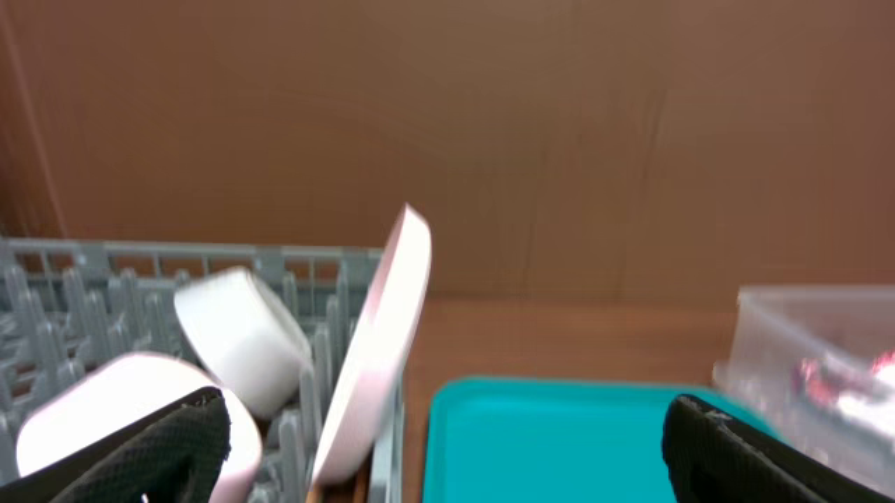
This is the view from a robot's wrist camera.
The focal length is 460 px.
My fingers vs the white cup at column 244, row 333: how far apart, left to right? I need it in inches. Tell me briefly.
5.4 in to the left or so.
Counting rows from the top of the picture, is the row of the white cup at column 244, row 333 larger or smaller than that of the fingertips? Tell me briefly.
The row number is smaller for the white cup at column 244, row 333.
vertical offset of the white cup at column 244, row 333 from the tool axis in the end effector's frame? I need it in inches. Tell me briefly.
Shift 4.3 in down.
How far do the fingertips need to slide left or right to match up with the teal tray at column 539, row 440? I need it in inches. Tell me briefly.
Around 3.1 in to the right.
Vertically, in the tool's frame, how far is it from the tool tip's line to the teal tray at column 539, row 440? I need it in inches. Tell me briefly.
Should be 9.6 in down.
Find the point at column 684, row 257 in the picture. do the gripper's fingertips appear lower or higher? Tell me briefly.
In the picture, the gripper's fingertips appear lower than the point at column 684, row 257.
